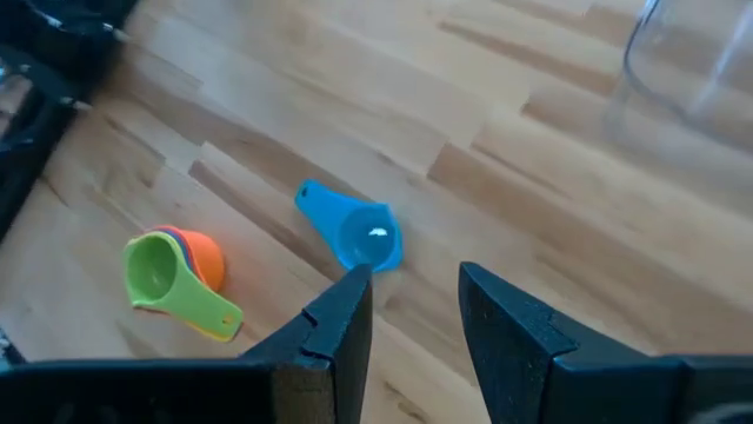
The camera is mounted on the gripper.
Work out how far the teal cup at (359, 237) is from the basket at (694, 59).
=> Estimated: 12 inches.
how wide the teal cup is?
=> The teal cup: about 2 inches.
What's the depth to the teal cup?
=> 14 inches from the camera.
